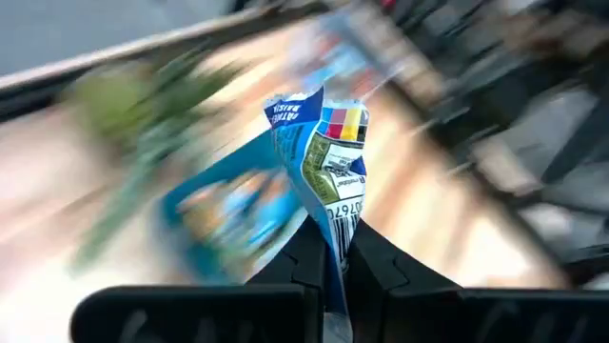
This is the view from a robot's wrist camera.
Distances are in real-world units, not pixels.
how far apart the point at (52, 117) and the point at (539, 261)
Estimated: 83.2 cm.
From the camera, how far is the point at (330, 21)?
It's 64.4 cm away.
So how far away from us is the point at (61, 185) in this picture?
The depth is 27.7 cm.
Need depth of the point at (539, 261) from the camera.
62.7 cm from the camera.
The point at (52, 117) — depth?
It's about 29.9 cm away.
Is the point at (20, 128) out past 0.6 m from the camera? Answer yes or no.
No
